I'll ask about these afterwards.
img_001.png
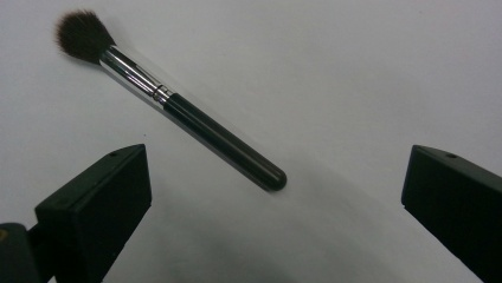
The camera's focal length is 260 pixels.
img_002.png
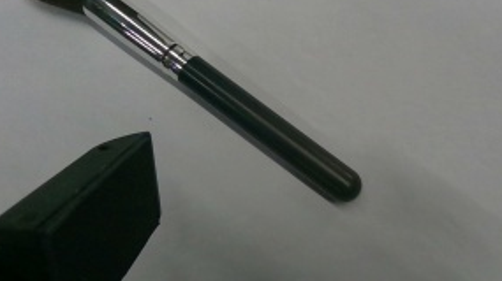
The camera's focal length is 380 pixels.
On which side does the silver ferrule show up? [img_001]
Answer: left
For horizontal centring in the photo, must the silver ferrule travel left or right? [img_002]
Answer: right
